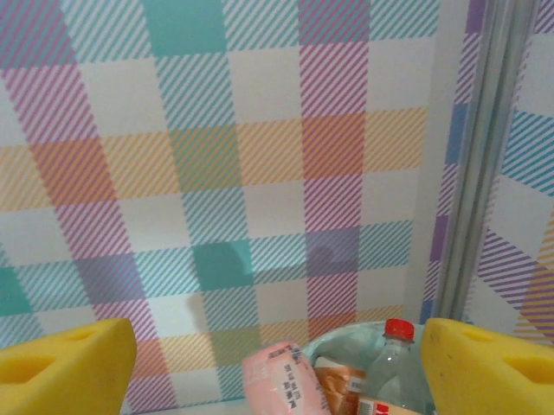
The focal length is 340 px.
To pass between the pink bottle at (281, 380) and the red-capped bottle at (396, 359) without going around either, which side of the pink bottle at (281, 380) should the fingers skim past, right or left?
Right

Moving leftward in the image from the red-capped bottle at (396, 359), is the gripper heading toward or away from the pink bottle at (281, 380)?
Toward

